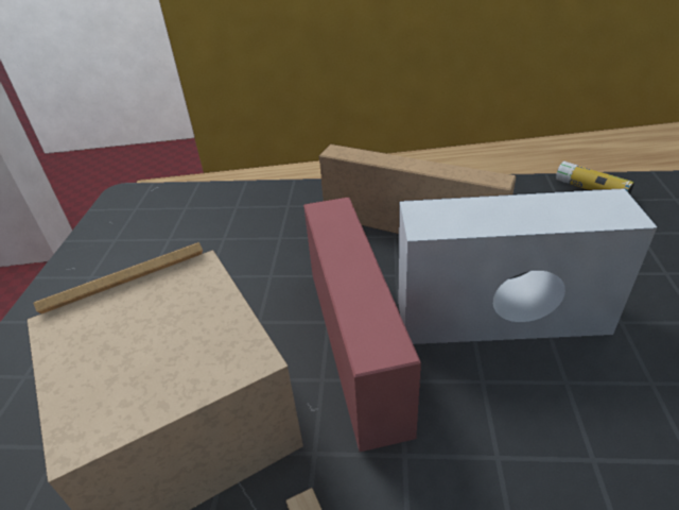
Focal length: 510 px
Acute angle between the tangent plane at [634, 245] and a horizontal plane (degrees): 90 deg
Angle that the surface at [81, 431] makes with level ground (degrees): 0 deg
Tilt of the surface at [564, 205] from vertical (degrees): 90 deg
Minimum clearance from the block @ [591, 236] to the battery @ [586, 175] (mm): 102 mm
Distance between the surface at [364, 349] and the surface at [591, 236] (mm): 115 mm
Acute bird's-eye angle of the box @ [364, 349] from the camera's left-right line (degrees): 78 deg
